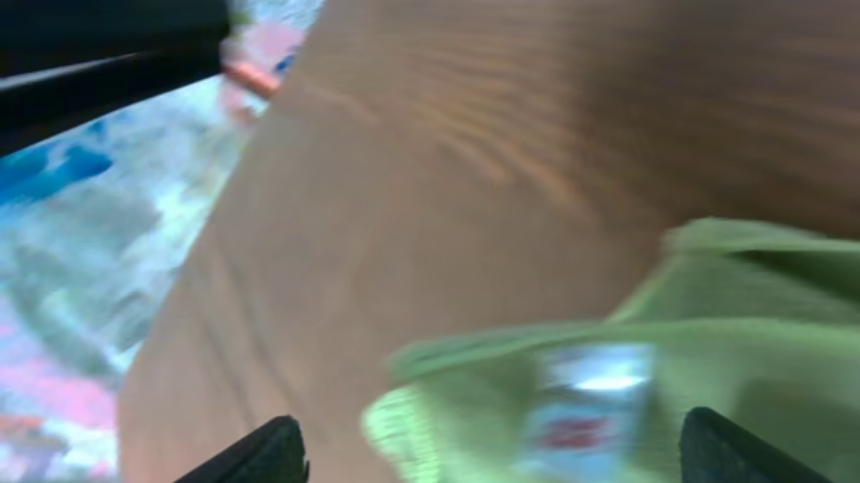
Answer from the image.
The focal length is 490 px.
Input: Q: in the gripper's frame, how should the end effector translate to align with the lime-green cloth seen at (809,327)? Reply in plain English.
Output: 8.8 centimeters to the right and 0.2 centimeters up in the gripper frame.
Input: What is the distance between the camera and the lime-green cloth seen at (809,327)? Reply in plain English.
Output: Depth: 13.2 centimeters.
